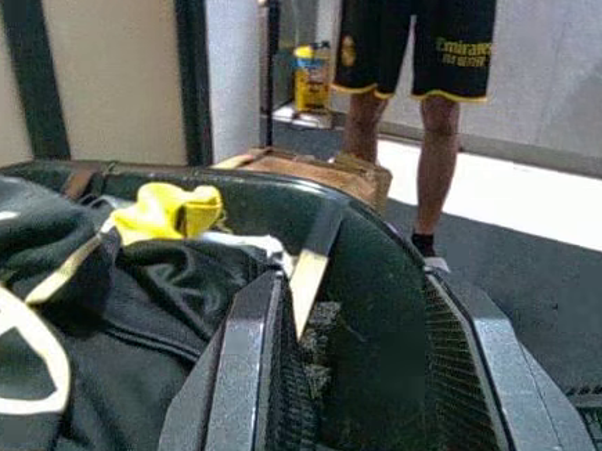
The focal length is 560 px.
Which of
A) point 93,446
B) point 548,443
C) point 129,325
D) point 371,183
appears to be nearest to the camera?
point 548,443

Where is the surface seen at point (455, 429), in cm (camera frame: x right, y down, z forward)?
(2.3, 3.0, 8.5)

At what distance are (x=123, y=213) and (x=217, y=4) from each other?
887 mm

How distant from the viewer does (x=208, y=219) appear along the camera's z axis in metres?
0.33

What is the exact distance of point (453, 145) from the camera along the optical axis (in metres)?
1.36

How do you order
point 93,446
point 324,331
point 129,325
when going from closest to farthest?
point 93,446 → point 129,325 → point 324,331

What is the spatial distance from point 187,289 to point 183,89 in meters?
0.93

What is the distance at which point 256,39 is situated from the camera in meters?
1.26

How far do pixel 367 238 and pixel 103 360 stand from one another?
0.711ft

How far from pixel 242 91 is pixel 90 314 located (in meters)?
1.10

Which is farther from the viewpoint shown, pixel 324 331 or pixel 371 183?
pixel 371 183

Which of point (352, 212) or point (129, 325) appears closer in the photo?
point (129, 325)

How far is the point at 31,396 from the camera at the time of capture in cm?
15.4

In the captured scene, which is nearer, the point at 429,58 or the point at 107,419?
the point at 107,419

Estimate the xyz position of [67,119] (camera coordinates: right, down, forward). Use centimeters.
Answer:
(-38.3, -17.3, 91.3)

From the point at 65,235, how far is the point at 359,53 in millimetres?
1133

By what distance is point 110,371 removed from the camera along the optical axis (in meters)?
0.18

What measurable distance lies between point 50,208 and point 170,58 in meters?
0.94

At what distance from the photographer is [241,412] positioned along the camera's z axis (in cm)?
7.2

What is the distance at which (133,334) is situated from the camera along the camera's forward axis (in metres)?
0.21

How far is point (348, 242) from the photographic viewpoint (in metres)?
0.37

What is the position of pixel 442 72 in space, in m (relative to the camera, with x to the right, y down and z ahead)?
(0.303, -0.330, 1.220)

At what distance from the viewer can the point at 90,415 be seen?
6.39 inches
